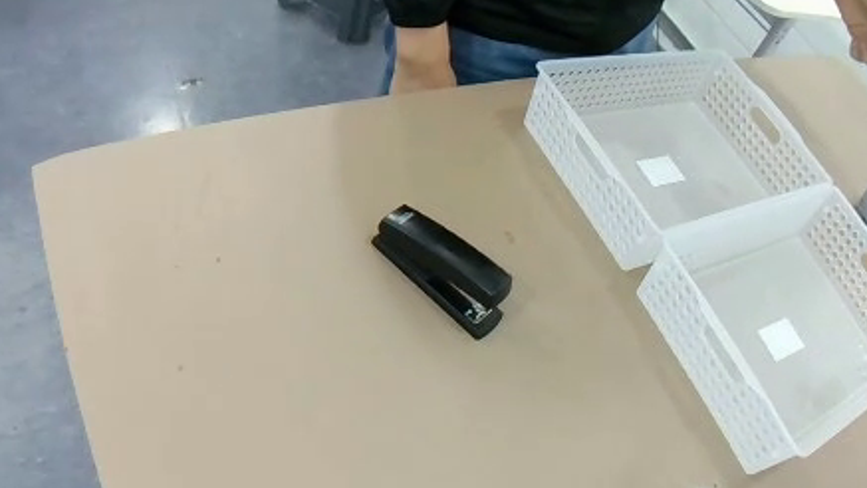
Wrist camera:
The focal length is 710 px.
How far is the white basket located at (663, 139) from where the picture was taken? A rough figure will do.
Roughly 0.76 metres.
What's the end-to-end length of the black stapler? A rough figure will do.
It measures roughly 0.12 metres.
